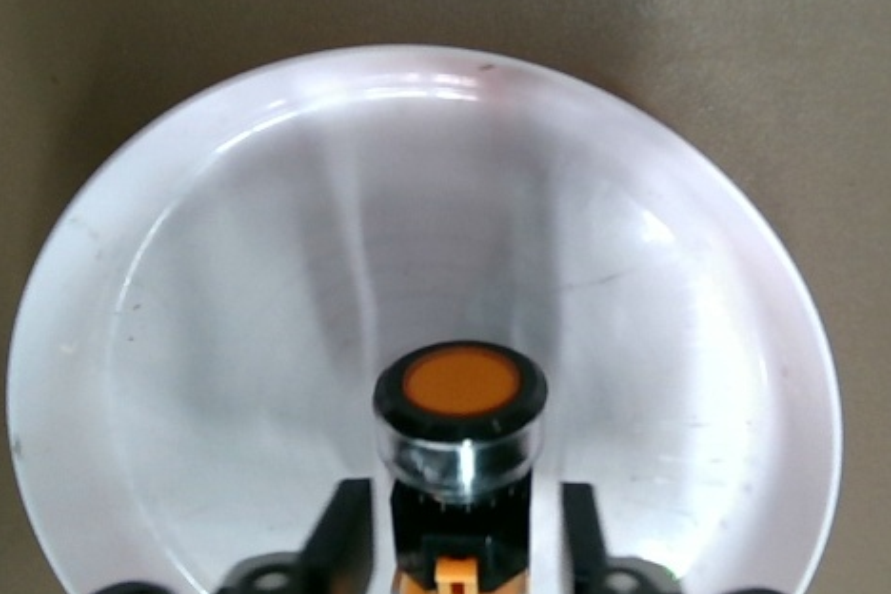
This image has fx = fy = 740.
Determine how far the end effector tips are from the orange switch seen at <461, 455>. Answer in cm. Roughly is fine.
roughly 4 centimeters
